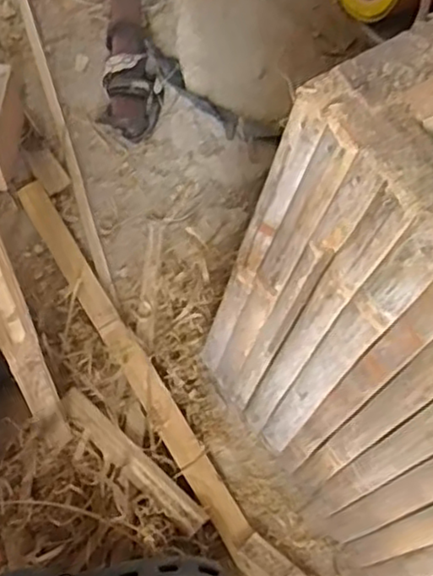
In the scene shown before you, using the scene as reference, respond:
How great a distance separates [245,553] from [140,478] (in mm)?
131

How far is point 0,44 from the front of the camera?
0.990 m

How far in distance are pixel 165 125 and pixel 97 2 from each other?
0.250 m

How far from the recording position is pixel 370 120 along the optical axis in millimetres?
423

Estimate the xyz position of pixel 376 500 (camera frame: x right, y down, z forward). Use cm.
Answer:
(13.6, 18.7, 59.7)

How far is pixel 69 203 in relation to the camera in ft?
2.860

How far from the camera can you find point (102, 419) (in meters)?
0.737

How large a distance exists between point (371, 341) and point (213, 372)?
12.19 inches

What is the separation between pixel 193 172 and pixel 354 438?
0.474 m

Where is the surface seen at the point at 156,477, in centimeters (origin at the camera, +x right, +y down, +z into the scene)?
(-6.6, 20.7, 70.4)

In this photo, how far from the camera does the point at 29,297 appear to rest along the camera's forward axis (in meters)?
0.810

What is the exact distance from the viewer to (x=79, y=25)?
102.0 cm

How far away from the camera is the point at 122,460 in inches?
27.91

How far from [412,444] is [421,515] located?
0.256ft

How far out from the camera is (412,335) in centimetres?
44.9

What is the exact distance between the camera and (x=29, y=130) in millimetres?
907

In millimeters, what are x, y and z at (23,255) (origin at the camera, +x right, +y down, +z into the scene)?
(-252, -41, 835)
